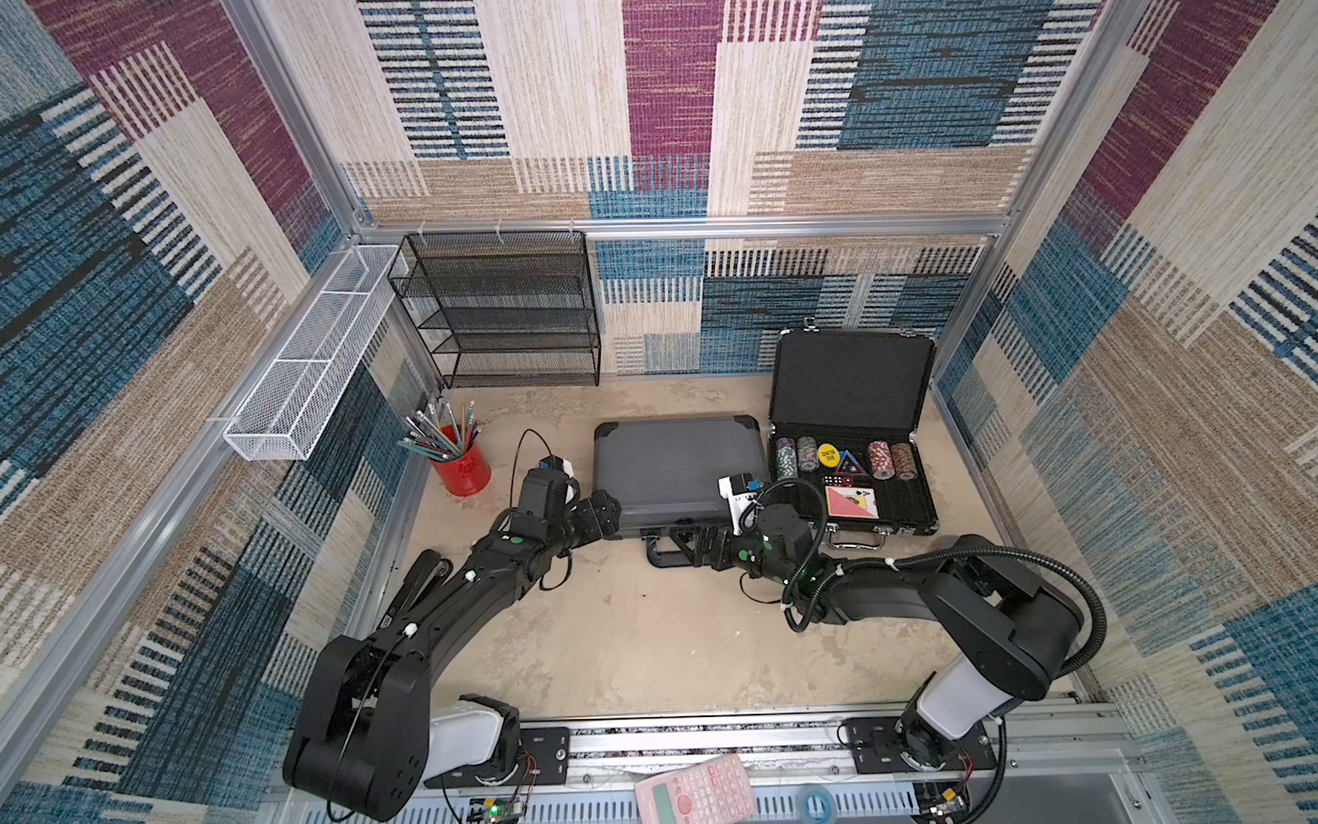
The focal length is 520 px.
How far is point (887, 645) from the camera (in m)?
0.852
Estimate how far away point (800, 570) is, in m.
0.692
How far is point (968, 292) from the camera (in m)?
1.080
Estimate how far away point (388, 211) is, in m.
0.937
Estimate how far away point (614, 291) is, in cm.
109.2
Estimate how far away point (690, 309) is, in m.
1.136
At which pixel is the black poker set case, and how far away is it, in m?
(852, 404), 1.059 m
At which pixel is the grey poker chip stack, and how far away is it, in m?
(806, 446), 1.050 m
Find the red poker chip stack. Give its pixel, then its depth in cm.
(880, 456), 102.5 cm
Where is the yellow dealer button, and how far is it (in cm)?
(828, 455), 105.3 cm
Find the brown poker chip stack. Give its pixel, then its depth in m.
(903, 453), 1.038 m
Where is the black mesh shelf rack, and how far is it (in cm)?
(500, 303), 110.9 cm
